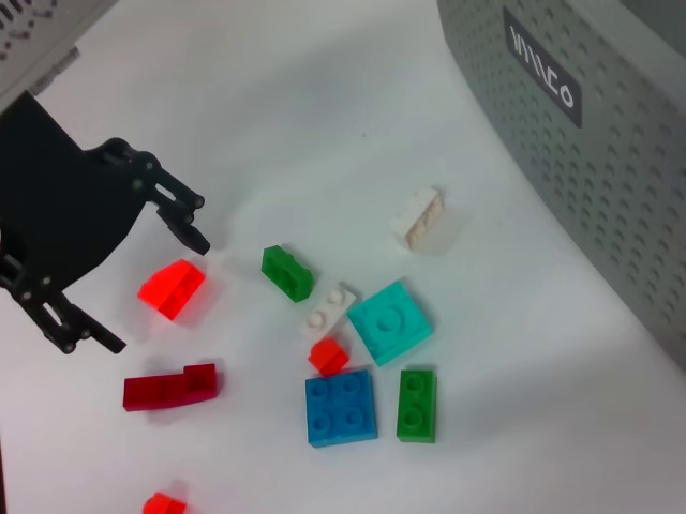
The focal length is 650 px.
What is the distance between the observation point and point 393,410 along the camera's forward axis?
30.6 cm

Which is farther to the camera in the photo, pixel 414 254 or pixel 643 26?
pixel 414 254

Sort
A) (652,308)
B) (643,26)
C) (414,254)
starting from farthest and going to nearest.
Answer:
(414,254), (652,308), (643,26)

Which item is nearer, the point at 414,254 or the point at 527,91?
the point at 527,91

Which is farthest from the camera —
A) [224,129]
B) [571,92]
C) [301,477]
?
[224,129]

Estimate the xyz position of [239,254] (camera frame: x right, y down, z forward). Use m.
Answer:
(-0.064, -0.003, 0.375)

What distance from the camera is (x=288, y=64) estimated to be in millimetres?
440

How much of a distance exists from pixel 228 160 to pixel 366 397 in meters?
0.19

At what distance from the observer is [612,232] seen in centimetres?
25.9

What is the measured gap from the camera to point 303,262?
0.36 meters

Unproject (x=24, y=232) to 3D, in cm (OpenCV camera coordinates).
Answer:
(-13.0, -1.1, 26.1)

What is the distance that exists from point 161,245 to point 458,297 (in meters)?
0.18

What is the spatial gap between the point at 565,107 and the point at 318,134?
18.9 cm

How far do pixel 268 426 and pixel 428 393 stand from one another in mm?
82

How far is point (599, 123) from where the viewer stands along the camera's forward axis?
0.734ft

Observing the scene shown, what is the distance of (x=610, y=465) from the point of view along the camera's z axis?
270 millimetres

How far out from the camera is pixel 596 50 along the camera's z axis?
7.98 inches

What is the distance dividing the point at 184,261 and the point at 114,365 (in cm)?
7.0

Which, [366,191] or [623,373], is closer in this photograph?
[623,373]

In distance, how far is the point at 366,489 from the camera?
0.959 ft

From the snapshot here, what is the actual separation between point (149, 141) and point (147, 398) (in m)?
0.19

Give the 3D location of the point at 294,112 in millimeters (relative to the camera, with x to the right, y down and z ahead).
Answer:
(-36, -95, 417)

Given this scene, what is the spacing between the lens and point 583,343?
0.972ft
